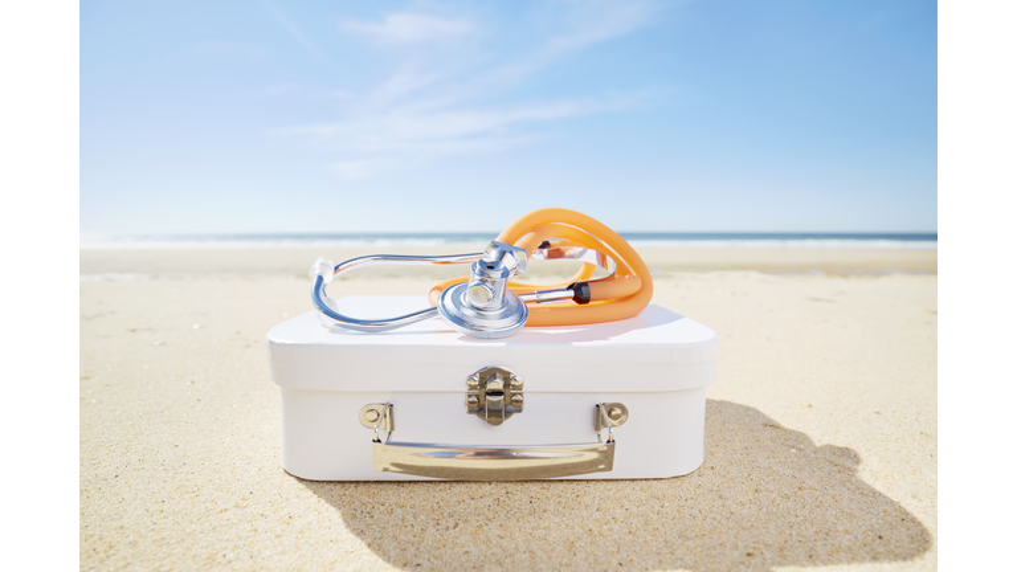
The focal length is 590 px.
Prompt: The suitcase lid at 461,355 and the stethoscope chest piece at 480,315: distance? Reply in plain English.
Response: It comes to 0.023 m.

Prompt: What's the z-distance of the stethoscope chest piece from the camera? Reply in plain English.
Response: Estimated at 0.303 m.

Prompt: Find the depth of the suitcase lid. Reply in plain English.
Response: Looks like 0.293 m.

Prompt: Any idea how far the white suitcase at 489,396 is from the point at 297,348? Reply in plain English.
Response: About 0.097 m apart.

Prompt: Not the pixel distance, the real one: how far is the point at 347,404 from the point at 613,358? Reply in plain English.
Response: It comes to 0.137 m.

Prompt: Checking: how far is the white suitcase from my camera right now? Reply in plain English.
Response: It's roughly 0.292 m from the lens.

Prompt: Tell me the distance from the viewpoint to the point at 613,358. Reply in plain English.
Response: That's 0.295 m.

